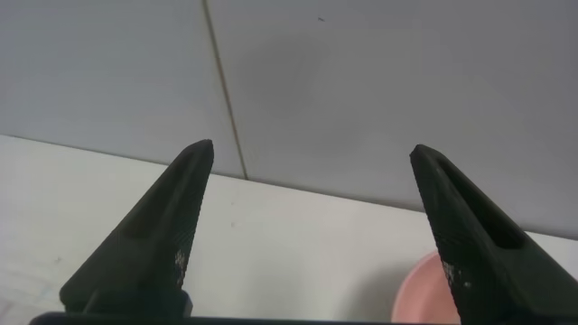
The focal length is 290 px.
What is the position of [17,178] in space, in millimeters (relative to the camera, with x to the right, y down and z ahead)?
(-333, 16, 359)

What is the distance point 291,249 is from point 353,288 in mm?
68

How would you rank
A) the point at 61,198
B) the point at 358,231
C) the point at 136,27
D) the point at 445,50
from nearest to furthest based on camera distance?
the point at 445,50 < the point at 136,27 < the point at 358,231 < the point at 61,198

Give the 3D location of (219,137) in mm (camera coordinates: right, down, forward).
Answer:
(-69, -29, 301)

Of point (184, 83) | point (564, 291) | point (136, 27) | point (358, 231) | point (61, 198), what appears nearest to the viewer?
point (564, 291)

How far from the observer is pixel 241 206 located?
0.323 meters

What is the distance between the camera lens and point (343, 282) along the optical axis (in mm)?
270

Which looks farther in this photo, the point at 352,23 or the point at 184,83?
the point at 184,83

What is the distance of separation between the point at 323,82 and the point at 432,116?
0.086m

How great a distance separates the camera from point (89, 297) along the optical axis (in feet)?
0.205

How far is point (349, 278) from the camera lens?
0.893 feet

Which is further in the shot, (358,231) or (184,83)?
(358,231)

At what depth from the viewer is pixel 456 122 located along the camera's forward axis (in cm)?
22.0

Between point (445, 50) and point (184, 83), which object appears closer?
point (445, 50)

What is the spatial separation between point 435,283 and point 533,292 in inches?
7.45

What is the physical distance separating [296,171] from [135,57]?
183 mm

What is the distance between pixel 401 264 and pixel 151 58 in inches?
11.36

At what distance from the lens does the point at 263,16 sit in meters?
0.190

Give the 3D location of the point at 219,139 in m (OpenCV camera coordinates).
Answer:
(-0.069, -0.027, 0.302)

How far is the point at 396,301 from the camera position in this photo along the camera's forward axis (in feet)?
0.638

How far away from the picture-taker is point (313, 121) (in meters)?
0.253

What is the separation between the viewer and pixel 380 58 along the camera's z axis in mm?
194

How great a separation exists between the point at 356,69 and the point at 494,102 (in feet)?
0.321
